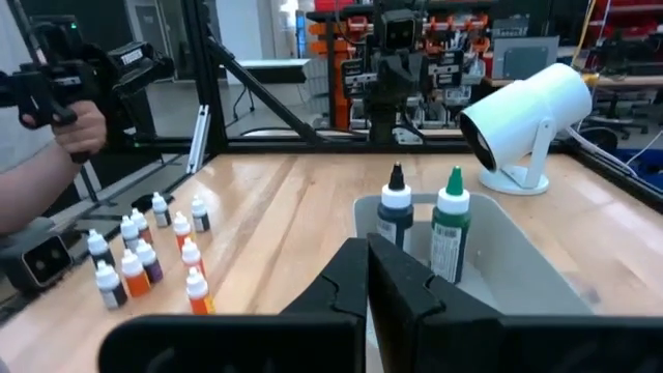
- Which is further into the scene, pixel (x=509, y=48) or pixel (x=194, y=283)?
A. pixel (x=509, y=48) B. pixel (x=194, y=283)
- A.
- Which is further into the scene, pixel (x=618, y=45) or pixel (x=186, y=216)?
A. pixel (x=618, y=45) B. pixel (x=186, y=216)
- A.
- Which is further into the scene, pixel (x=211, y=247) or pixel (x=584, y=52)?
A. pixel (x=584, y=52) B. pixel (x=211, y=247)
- A.
